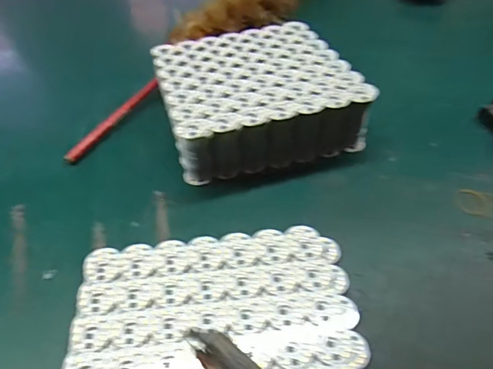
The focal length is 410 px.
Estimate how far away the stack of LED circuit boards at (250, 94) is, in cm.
50.7
